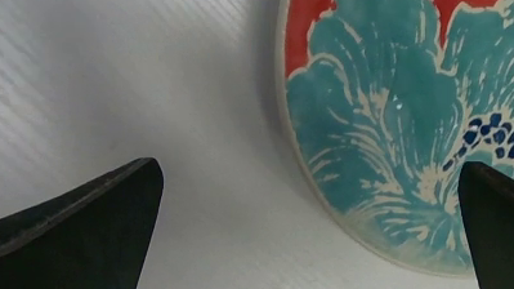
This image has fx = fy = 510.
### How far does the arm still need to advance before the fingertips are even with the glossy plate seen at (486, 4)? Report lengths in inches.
3.7 inches

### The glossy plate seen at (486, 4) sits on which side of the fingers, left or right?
right

